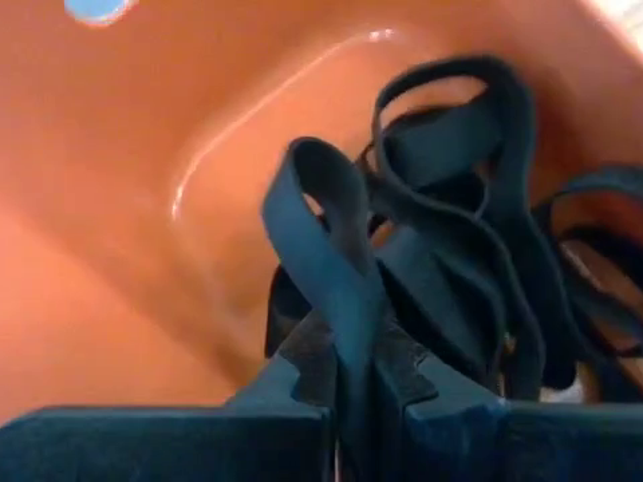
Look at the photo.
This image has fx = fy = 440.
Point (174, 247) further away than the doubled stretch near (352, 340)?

yes

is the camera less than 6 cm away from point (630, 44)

no

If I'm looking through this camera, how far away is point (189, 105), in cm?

In camera coordinates, point (189, 105) has a depth of 19.4 cm.

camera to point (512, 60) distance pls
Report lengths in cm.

The depth of point (512, 60) is 14.9 cm.

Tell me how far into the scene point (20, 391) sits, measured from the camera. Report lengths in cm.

The distance between the lens and point (20, 391) is 10.7 cm.

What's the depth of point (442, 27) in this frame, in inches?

The estimated depth of point (442, 27) from the camera is 7.0 in.

